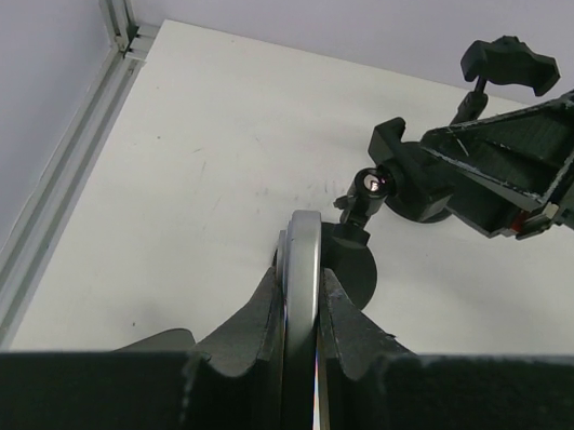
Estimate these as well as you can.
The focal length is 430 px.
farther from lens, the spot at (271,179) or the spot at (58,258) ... The spot at (271,179)
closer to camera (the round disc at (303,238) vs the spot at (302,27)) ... The round disc at (303,238)
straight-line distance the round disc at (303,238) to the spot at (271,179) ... 15 inches
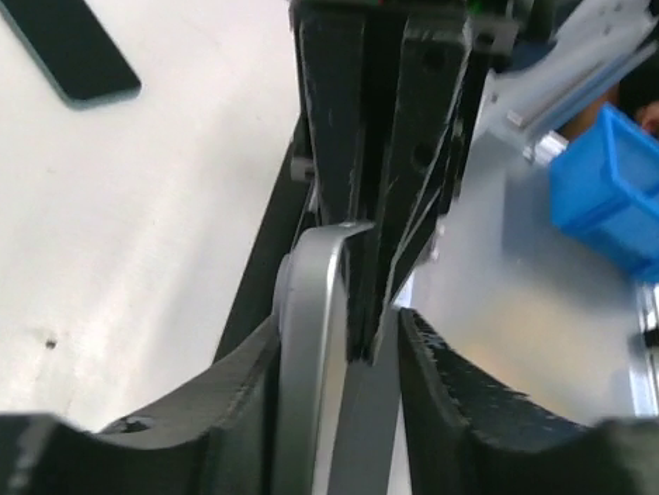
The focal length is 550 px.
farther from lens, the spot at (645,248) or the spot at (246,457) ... The spot at (645,248)
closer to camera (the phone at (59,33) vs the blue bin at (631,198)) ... The phone
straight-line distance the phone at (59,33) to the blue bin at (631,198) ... 25 inches
